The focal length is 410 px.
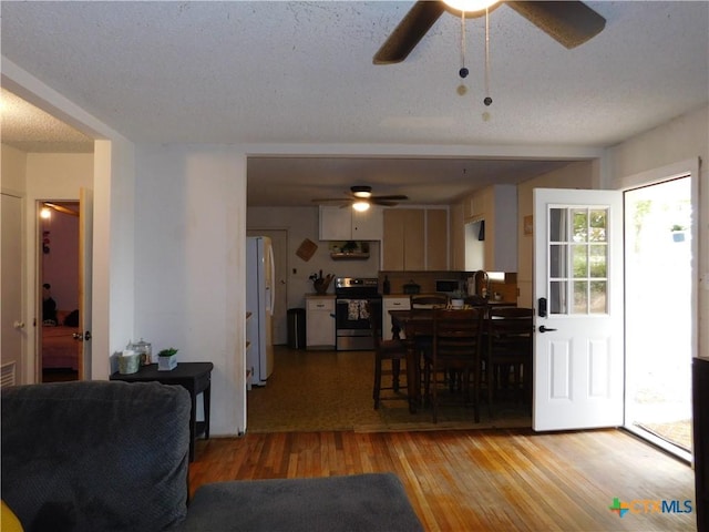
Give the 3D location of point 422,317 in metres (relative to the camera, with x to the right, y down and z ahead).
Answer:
(0.64, 0.48, 3.86)

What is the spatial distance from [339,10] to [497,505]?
2605 millimetres

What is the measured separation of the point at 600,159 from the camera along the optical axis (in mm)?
3502

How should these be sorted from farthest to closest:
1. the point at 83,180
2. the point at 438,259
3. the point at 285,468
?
the point at 438,259
the point at 83,180
the point at 285,468

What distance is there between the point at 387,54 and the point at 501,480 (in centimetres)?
253

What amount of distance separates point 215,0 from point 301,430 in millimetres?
3019

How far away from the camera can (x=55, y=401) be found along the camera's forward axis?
147cm

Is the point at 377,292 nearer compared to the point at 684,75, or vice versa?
the point at 684,75

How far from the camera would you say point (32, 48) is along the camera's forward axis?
1.87 meters

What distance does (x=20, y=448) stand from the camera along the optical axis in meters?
1.37

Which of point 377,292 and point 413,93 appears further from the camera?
point 377,292

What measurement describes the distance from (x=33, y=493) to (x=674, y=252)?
5353 mm

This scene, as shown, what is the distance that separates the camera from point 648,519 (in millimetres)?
2207

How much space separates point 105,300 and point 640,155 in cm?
408

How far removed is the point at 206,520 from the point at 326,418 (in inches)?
90.3

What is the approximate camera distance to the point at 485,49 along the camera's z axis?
188 cm

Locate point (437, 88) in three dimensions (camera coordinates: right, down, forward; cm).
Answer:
(46, -99, 229)

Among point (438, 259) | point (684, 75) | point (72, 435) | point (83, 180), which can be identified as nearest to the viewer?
point (72, 435)

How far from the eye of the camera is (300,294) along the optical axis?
23.3 feet

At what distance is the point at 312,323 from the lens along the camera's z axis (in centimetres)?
660

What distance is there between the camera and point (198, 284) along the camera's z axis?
131 inches

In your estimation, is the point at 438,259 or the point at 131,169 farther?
the point at 438,259

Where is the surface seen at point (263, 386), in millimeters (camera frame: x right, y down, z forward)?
(-1036, 1363, 4664)
